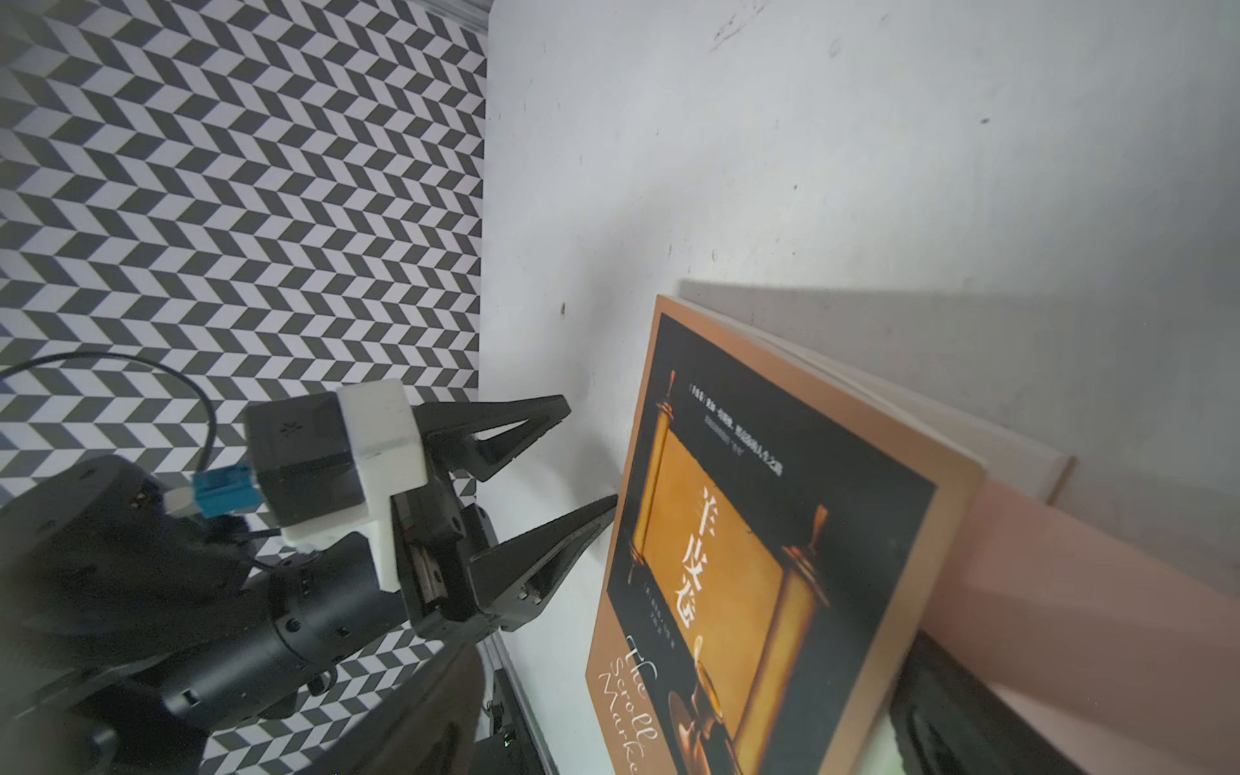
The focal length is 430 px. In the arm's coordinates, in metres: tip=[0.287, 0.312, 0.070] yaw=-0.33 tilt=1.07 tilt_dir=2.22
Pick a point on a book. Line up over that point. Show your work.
Book: pixel (803, 477)
Spot straight below the gripper: (750, 608)
Offset right in the picture: about 0.018 m
Offset up in the picture: about 0.034 m
Picture right, in the arm's axes = (cos(yaw), sin(yaw)) = (cos(-0.33), sin(-0.33)) = (0.946, -0.324)
Picture up, in the arm's axes = (-sin(yaw), cos(yaw)) = (0.324, 0.946)
Move = offset right * picture right + offset up * picture up = 0.018 * (0.946, -0.324) + 0.034 * (0.324, 0.946) = (0.028, 0.026) m
Goal = tip + move = (0.287, 0.312) + (0.028, 0.026) = (0.315, 0.338) m
Distance to move = sqrt(0.028^2 + 0.026^2) = 0.038 m
Lined up before the move (within 0.02 m)? 0.038 >= 0.02, so no
